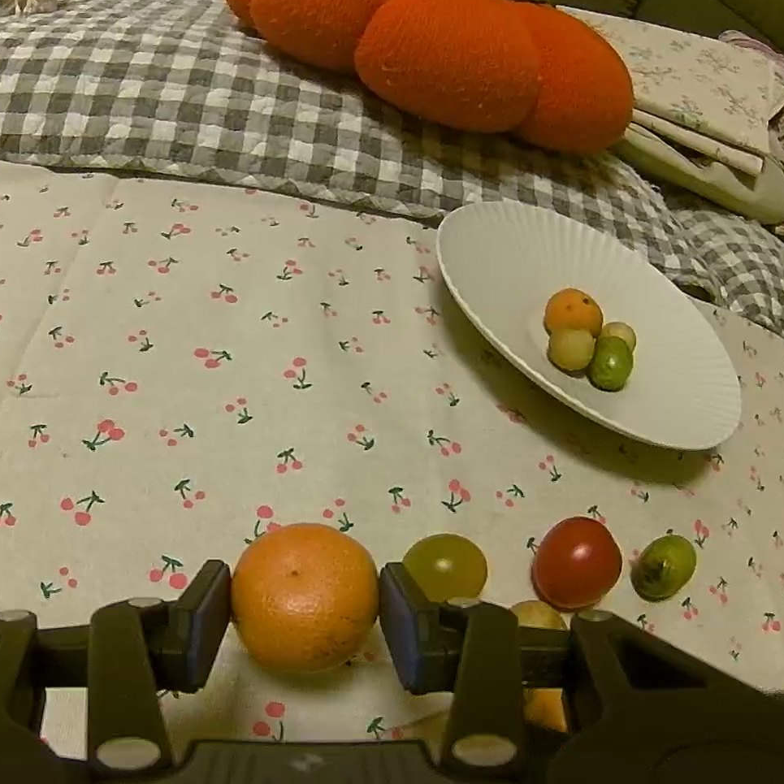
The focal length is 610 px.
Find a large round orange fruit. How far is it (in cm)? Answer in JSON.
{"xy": [305, 596], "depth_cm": 13.8}
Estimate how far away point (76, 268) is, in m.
0.304
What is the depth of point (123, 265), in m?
0.314
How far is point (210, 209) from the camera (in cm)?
36.3
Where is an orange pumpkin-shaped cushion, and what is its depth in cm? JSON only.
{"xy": [436, 50], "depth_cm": 33.2}
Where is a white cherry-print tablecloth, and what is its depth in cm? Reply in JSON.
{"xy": [69, 374], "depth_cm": 25.8}
